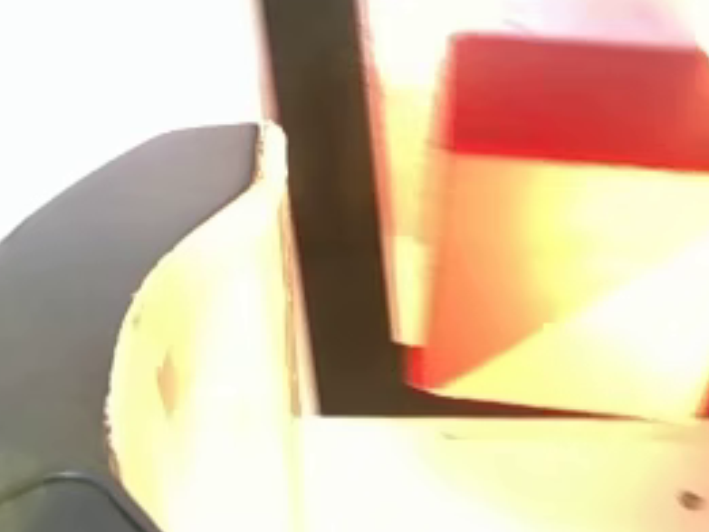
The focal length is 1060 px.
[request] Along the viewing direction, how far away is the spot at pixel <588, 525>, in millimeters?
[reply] 222 mm
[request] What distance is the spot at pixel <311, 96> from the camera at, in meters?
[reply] 0.175 m
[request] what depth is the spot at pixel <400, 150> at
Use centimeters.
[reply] 17.9 cm
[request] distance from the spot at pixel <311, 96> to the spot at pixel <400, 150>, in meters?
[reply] 0.018 m
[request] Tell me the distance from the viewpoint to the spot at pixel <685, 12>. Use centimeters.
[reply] 16.1 cm
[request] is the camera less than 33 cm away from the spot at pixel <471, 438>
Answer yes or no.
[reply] Yes
